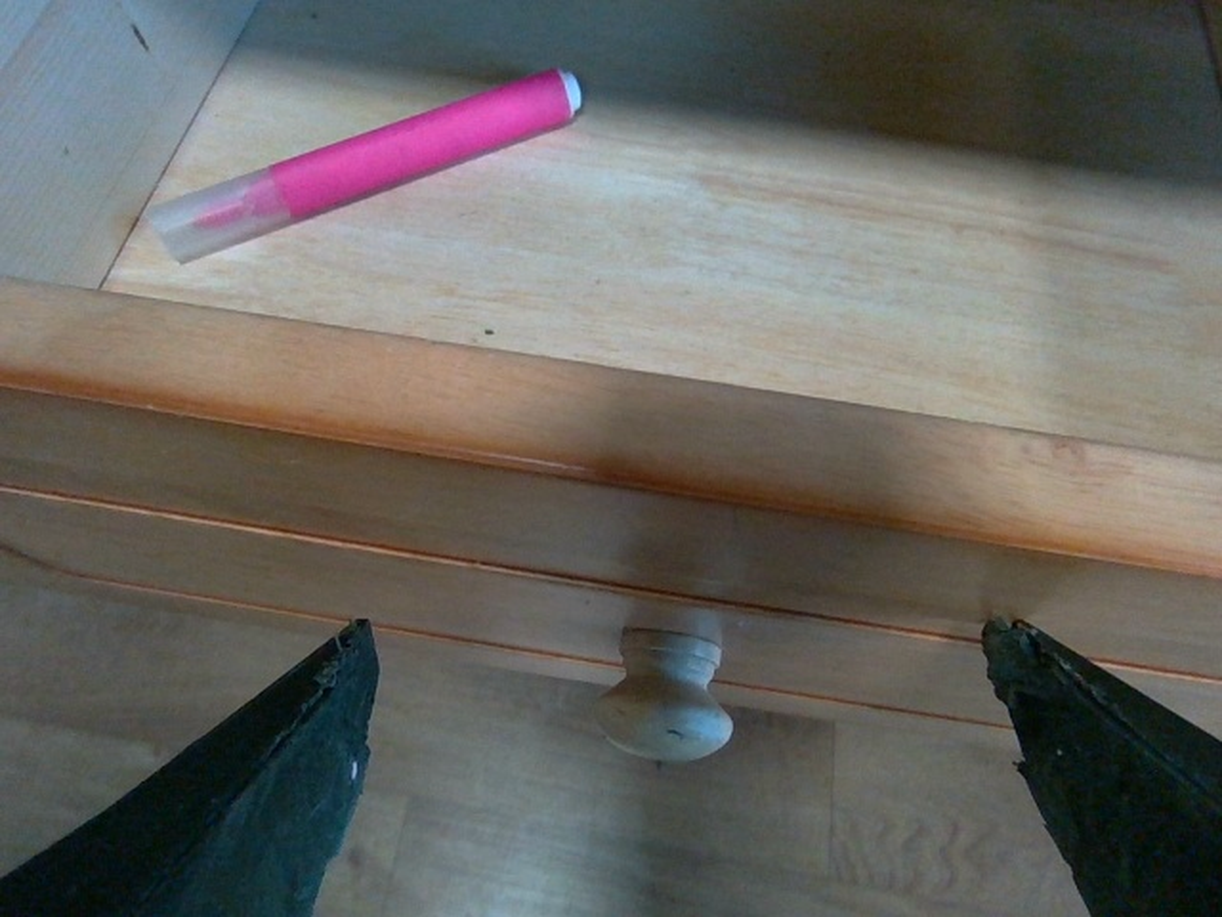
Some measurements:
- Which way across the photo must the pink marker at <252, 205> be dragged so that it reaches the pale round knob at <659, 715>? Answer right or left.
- Right
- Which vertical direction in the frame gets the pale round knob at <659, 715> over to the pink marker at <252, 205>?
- Up
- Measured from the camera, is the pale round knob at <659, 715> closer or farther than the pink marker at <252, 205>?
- Closer
